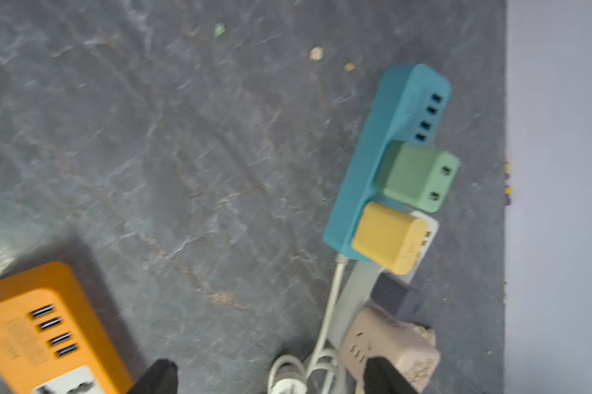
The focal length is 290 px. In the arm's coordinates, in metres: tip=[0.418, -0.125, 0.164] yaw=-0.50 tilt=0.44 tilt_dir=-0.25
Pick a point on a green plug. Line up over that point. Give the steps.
Green plug: at (417, 170)
Going straight down, the gripper lands at: (183, 214)
Offset right in the picture: about 0.157 m
Offset up in the picture: about 0.031 m
Picture right, in the arm's axes = (cos(yaw), sin(yaw)) = (cos(-0.50), sin(-0.50)) = (0.878, -0.479)
Picture up, in the arm's axes = (-sin(yaw), cos(yaw)) = (0.479, 0.878)
Move = offset right * picture right + offset up * picture up = 0.157 * (0.878, -0.479) + 0.031 * (0.479, 0.878) = (0.153, -0.048) m
Target = tip + move = (0.418, -0.125) + (0.153, -0.048) = (0.571, -0.173) m
Length of the move = sqrt(0.153^2 + (-0.048)^2) = 0.160 m
Lined up before moving (within 0.02 m)? 0.160 >= 0.02, so no
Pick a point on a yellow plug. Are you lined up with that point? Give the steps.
Yellow plug: at (389, 238)
Going straight down, the gripper lands at: (183, 214)
Offset right in the picture: about 0.141 m
Offset up in the picture: about -0.018 m
Picture right, in the arm's axes = (cos(yaw), sin(yaw)) = (cos(-0.50), sin(-0.50)) = (0.878, -0.479)
Picture up, in the arm's axes = (-sin(yaw), cos(yaw)) = (0.479, 0.878)
Move = offset right * picture right + offset up * picture up = 0.141 * (0.878, -0.479) + (-0.018) * (0.479, 0.878) = (0.115, -0.083) m
Target = tip + move = (0.418, -0.125) + (0.115, -0.083) = (0.533, -0.208) m
Length of the move = sqrt(0.115^2 + (-0.083)^2) = 0.142 m
Lined up (within 0.02 m)? 0.142 >= 0.02, so no
